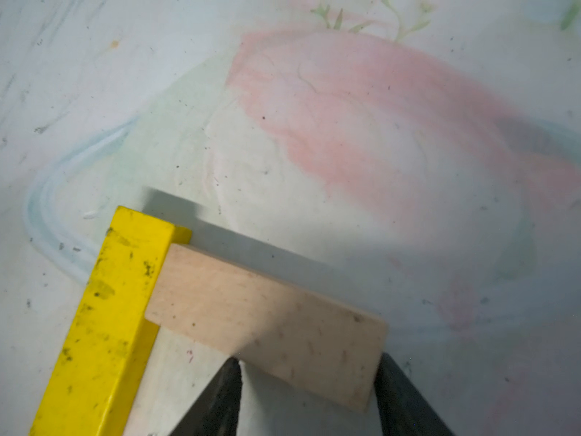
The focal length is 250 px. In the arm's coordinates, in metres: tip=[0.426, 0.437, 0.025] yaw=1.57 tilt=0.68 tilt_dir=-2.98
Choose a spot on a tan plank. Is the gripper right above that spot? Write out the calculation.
Tan plank: pixel (266, 320)
Where the gripper would land: (301, 364)
Offset right in the picture: about -0.011 m
Offset up in the picture: about 0.017 m
Picture right, in the arm's axes = (cos(yaw), sin(yaw)) = (cos(1.57), sin(1.57)) = (0.001, 1.000)
Picture up, in the arm's axes = (-sin(yaw), cos(yaw)) = (-1.000, 0.001)
Move = offset right * picture right + offset up * picture up = -0.011 * (0.001, 1.000) + 0.017 * (-1.000, 0.001) = (-0.017, -0.011) m
Goal = tip + move = (0.426, 0.437) + (-0.017, -0.011) = (0.409, 0.426) m
Distance to move = sqrt((-0.017)^2 + (-0.011)^2) = 0.02025 m
Lined up (within 0.02 m)? 0.02025 >= 0.02, so no
